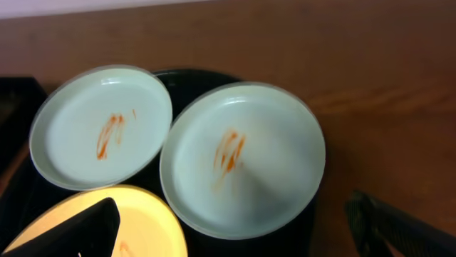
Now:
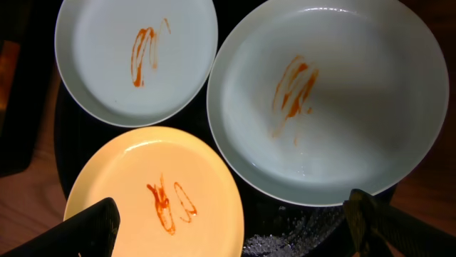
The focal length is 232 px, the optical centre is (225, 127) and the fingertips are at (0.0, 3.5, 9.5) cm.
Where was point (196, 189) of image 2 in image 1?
[143, 246]
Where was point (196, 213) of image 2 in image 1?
out of view
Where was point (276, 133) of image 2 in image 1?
[218, 185]
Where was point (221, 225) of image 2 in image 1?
out of view
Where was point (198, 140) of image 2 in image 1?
[149, 195]
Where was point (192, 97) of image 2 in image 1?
[146, 163]
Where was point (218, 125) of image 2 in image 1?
[169, 183]
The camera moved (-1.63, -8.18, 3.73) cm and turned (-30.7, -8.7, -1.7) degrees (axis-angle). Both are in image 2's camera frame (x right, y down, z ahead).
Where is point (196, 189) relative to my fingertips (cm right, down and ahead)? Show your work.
Match in image 1: (143, 246)
Lens distortion: small
Without the rotation = (143, 246) rotated by (30.7, 8.7, 1.7) degrees = (187, 109)
Disparity in y = 109 - 189 = -80 px
Pixels from centre = 109 - 127 = -18 px
Depth = (focal length * move down - pixels from centre * move ahead) / disparity = (232 * (-8.18) - (-18) * 3.73) / (-80) = (-1897.76 - (-67.14)) / (-80) = -1830.62 / (-80) = 22.9 cm
Right of the camera = (x - centre x) * depth / focal length = (196 - 225) * 22.9 / 232 = -2.9 cm
Down from the camera = (y - centre y) * depth / focal length = (189 - 127) * 22.9 / 232 = 6.1 cm
From the fingertips = (right, down, depth) - fingertips = (-2.9, 6.1, 22.9) - (0.0, 3.5, 9.5) = (-2.9, 2.6, 13.4) cm
Would the fingertips close on that exact spot? no
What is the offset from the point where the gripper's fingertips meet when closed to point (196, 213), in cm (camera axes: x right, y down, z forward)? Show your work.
Match in image 1: out of view, so can't triangulate
Depth by eye: about 22.9 cm
Right of the camera = (x - centre x) * depth / focal length = (196 - 225) * 22.9 / 232 = -2.9 cm
Down from the camera = (y - centre y) * depth / focal length = (213 - 127) * 22.9 / 232 = 8.5 cm
From the fingertips = (right, down, depth) - fingertips = (-2.9, 8.5, 22.9) - (0.0, 3.5, 9.5) = (-2.9, 5.0, 13.4) cm
Would the fingertips close on that exact spot? no
